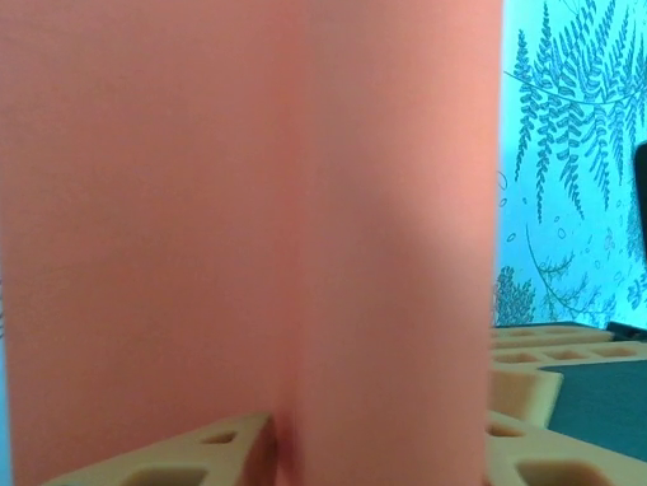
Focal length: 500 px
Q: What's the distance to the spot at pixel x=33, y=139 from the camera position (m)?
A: 0.076
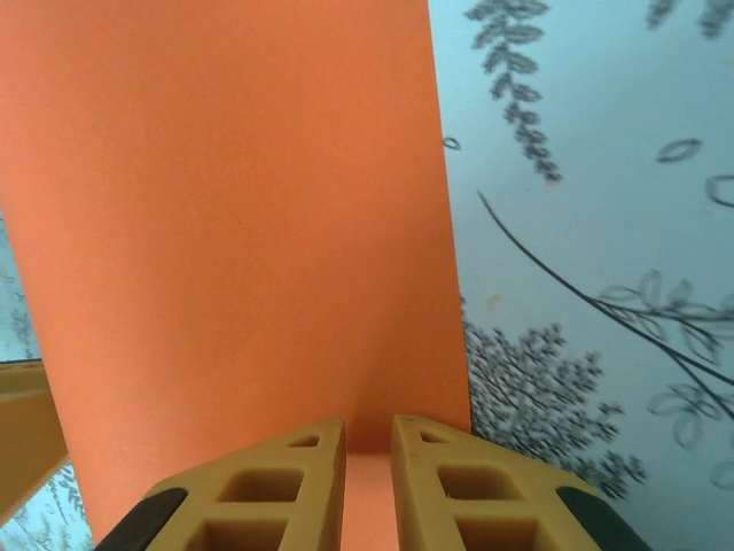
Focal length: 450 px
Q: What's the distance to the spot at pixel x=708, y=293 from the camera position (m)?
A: 0.059
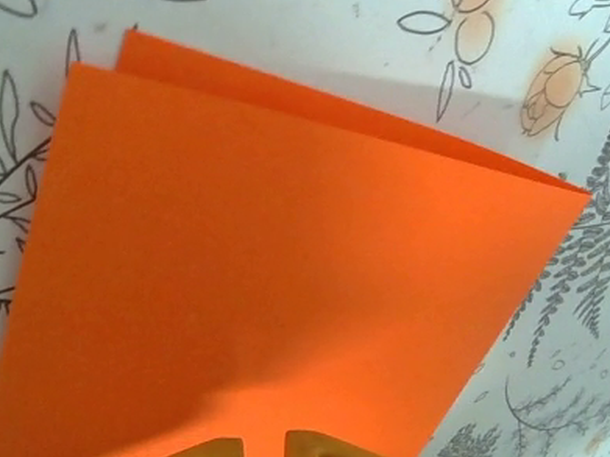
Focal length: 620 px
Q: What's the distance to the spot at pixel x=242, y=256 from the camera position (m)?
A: 0.087
